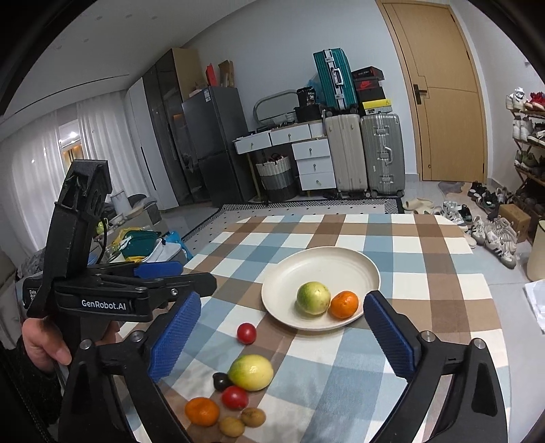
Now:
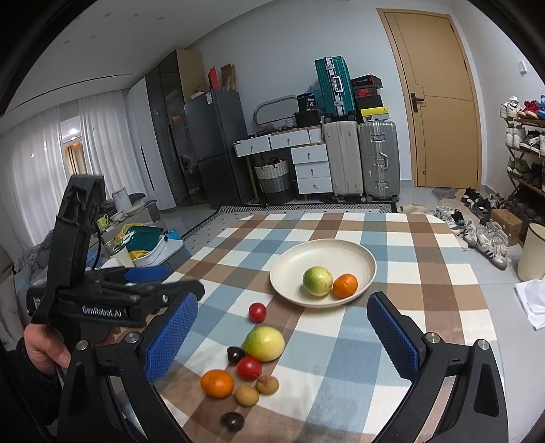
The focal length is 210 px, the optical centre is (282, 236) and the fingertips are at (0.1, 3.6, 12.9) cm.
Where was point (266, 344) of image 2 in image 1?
[252, 375]
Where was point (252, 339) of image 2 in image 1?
[236, 370]
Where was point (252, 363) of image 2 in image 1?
[237, 393]
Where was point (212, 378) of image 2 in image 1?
[196, 407]
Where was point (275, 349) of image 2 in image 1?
[261, 380]
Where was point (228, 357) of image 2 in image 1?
[214, 384]
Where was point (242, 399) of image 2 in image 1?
[226, 430]
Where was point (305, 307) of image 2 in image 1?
[299, 329]
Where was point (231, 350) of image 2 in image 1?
[217, 377]
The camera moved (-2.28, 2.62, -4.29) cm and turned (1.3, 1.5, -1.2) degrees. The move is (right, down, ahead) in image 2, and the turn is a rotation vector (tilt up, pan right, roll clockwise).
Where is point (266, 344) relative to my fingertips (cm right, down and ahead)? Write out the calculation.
Same point in image 1: (252, 375)
Lens distortion: too large to triangulate
Estimated depth ≈ 23.2 cm
Right of the camera ≈ -1.9 cm
Down from the camera ≈ 13.2 cm
Offset = (right, down, depth) − fingertips = (-1.9, 13.2, 23.2) − (0.1, 3.6, 12.9) = (-2.0, 9.6, 10.3) cm
Between the fingers? no
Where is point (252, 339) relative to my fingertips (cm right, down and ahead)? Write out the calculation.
Same point in image 1: (236, 370)
Lens distortion: too large to triangulate
Estimated depth ≈ 23.7 cm
Right of the camera ≈ -3.7 cm
Down from the camera ≈ 12.9 cm
Offset = (right, down, depth) − fingertips = (-3.7, 12.9, 23.7) − (0.1, 3.6, 12.9) = (-3.8, 9.3, 10.8) cm
Between the fingers? no
